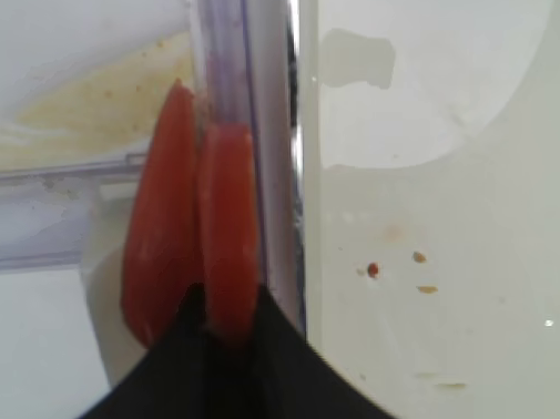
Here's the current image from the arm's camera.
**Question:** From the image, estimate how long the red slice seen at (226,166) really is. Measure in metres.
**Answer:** 0.04 m

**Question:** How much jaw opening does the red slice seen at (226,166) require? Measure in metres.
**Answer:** 0.01 m

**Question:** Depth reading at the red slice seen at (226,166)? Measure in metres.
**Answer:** 0.10 m

